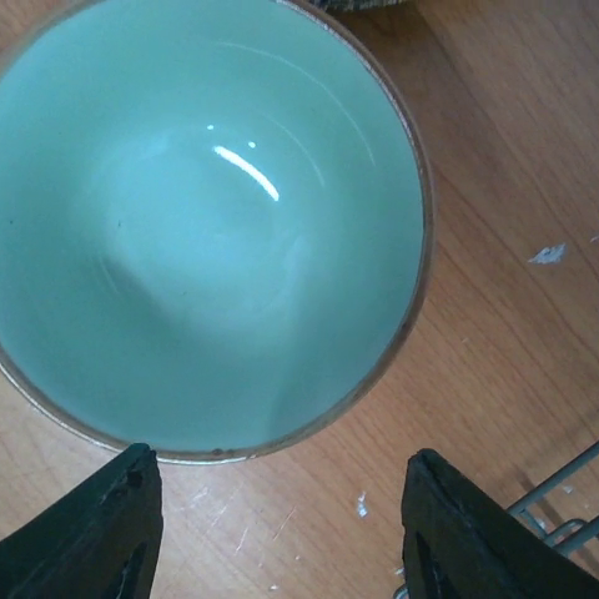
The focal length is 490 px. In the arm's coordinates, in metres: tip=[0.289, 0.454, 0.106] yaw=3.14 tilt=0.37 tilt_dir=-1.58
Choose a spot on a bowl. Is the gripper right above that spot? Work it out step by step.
Bowl: pixel (187, 205)
Spot straight below the gripper: (285, 402)
Offset right in the picture ≈ -0.032 m
Offset up in the picture ≈ 0.056 m
Picture right, in the arm's axes = (cos(yaw), sin(yaw)) = (cos(3.14), sin(3.14)) = (-1.000, 0.002)
Picture up, in the arm's axes = (-sin(yaw), cos(yaw)) = (-0.002, -1.000)
Move = offset right · picture right + offset up · picture up = -0.032 · (-1.000, 0.002) + 0.056 · (-0.002, -1.000) = (0.032, -0.056) m
New position = tip + move = (0.289, 0.454) + (0.032, -0.056) = (0.321, 0.398) m
Distance to move = √(0.032² + (-0.056)²) = 0.064 m
Lined up (within 0.02 m)? 0.064 ≥ 0.02, so no
